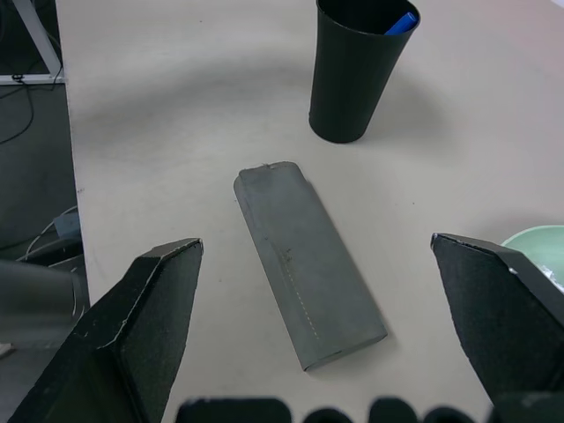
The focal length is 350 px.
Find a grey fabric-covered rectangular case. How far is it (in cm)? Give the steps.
Pixel: (305, 260)
Edges: (273, 163), (346, 354)
Apparent size = sqrt((346 - 273)^2 + (354 - 163)^2) = 204 px
Actual size: about 15.0 cm
Distance = focal length * actual size / apparent size = 350 * 15.0 / 204 = 25.7 cm
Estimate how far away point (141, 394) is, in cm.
6.5
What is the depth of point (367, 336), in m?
0.212
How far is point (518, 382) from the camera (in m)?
0.068
